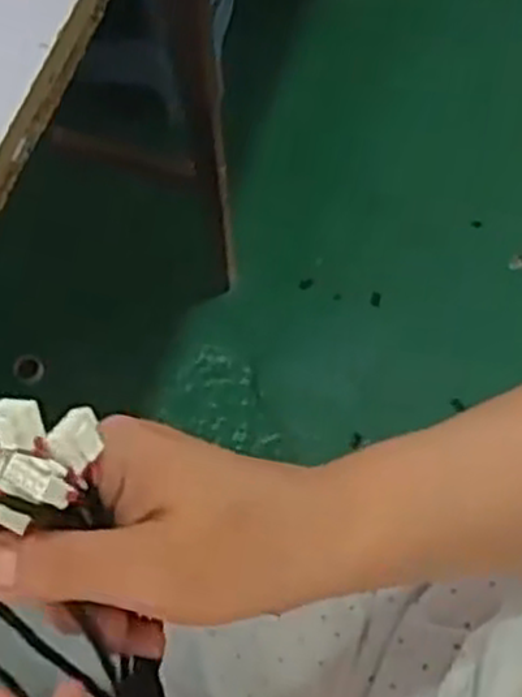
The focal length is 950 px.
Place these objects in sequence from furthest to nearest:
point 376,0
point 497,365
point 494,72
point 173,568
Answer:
point 494,72 → point 376,0 → point 497,365 → point 173,568

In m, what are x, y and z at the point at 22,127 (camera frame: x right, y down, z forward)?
(-0.124, -0.116, 0.479)

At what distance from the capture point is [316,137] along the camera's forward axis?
75.03 inches

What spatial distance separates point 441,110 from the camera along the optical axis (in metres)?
2.006

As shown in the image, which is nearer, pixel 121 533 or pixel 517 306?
pixel 121 533

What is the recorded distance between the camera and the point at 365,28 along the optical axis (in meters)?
1.756

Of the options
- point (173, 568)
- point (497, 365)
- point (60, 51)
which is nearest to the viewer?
point (173, 568)

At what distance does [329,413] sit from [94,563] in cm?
97.5

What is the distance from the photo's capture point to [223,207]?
45.10 inches

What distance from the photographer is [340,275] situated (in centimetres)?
131.8

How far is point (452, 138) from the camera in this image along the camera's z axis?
208.1 cm

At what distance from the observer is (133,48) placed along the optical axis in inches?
52.12

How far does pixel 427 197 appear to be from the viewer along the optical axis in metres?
2.157

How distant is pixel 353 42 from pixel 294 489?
1.584 metres

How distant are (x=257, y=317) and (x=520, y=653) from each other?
918 millimetres

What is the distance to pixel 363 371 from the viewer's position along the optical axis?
1.282 meters

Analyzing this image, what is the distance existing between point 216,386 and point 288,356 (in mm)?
104

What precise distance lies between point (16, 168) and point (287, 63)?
133.2cm

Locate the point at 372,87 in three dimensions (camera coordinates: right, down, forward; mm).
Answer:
(223, -523, 1893)

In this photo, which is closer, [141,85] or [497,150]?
[141,85]

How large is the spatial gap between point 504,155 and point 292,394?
114.9 centimetres

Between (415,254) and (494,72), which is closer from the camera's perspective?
(415,254)

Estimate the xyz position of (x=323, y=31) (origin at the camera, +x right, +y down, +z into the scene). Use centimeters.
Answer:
(11.5, -58.4, 172.3)
